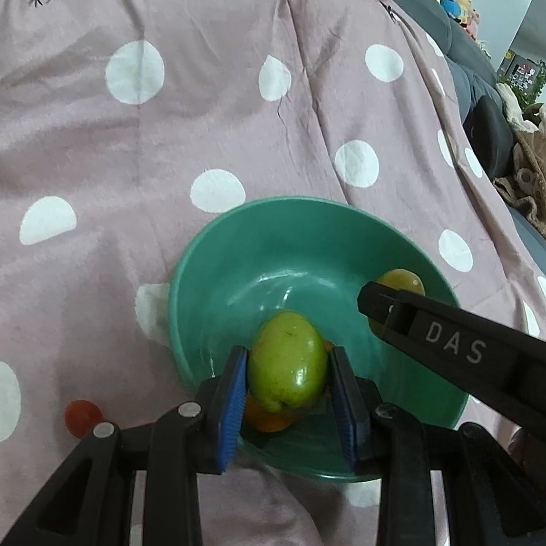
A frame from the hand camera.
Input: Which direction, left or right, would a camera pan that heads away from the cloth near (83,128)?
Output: right
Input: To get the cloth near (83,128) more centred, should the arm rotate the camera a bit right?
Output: no
